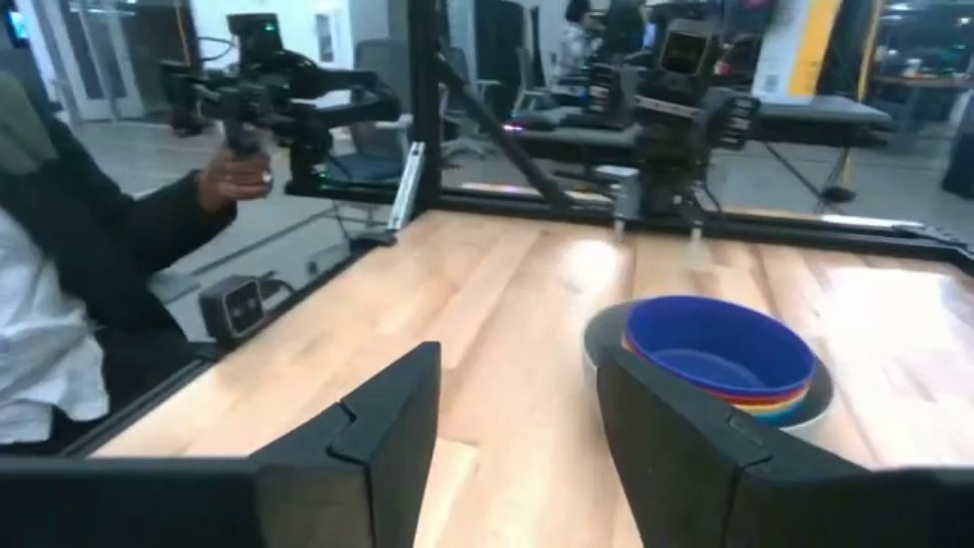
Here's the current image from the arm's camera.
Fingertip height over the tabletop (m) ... 0.184
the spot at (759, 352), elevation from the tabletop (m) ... 0.047
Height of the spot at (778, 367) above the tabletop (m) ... 0.047
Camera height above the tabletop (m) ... 0.249
